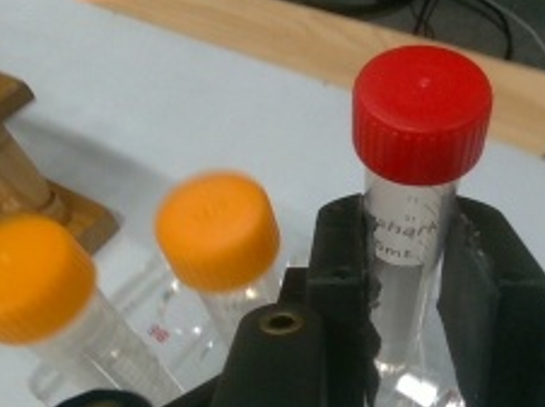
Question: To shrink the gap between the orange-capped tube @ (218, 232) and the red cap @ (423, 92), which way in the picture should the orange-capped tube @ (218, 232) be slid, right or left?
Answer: right

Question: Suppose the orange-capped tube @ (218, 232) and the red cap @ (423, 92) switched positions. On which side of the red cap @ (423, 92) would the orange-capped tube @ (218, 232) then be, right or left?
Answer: right

